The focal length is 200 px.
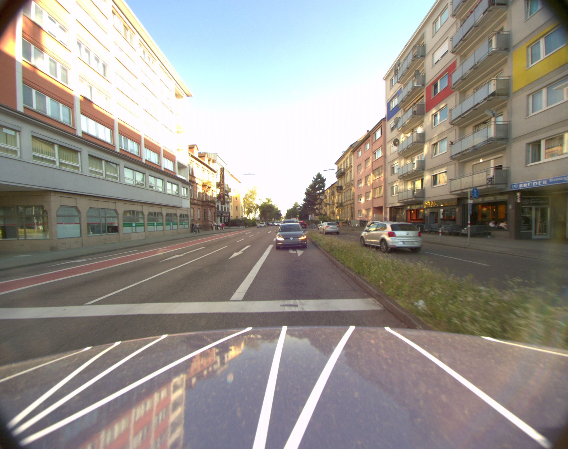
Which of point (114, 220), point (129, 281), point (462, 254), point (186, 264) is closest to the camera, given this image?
point (129, 281)

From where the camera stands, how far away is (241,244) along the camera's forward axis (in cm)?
1547

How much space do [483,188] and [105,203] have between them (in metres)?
29.0

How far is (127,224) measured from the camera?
19598 millimetres

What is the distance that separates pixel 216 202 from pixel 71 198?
31.2 meters

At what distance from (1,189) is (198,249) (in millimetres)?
11162

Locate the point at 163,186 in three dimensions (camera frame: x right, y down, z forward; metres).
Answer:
(-15.29, -5.04, 25.02)

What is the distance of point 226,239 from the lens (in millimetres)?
20179

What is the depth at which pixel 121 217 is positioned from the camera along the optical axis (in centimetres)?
1873

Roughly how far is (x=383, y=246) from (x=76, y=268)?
1403 cm

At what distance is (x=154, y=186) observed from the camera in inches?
916

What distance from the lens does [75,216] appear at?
48.4ft

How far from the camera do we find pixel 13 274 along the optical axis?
8.45 m

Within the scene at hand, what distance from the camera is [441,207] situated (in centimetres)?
1849

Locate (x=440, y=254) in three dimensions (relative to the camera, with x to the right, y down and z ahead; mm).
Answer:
(7455, 1322, 9564)

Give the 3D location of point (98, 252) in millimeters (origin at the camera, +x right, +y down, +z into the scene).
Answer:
(-12653, 1719, 13550)

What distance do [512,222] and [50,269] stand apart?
25417 millimetres

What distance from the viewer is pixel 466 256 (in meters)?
8.95

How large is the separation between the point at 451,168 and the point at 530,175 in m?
5.71

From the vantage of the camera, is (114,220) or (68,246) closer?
(68,246)

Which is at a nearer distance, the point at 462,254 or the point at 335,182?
the point at 462,254

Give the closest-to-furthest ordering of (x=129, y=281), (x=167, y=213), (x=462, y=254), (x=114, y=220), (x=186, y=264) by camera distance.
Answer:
(x=129, y=281), (x=186, y=264), (x=462, y=254), (x=114, y=220), (x=167, y=213)

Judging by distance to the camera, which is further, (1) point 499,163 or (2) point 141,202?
(2) point 141,202
